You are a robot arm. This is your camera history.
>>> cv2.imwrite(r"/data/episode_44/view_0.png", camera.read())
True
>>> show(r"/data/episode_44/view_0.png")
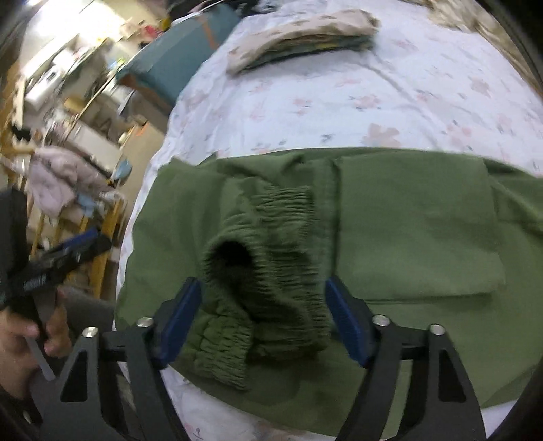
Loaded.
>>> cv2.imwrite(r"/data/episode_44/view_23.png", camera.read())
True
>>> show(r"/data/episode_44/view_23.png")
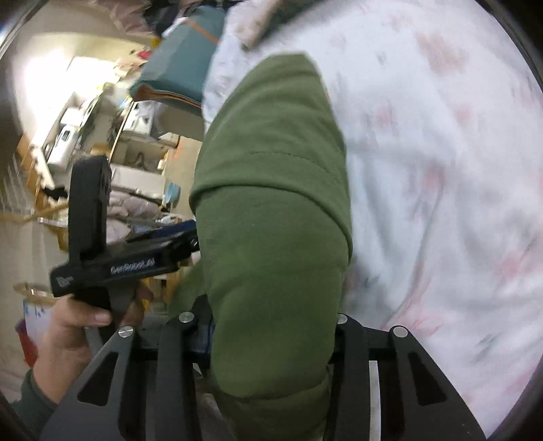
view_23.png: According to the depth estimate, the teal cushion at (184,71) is 16.2 inches from the camera.
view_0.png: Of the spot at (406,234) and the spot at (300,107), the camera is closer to the spot at (406,234).
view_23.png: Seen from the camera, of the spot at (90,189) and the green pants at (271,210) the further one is the spot at (90,189).
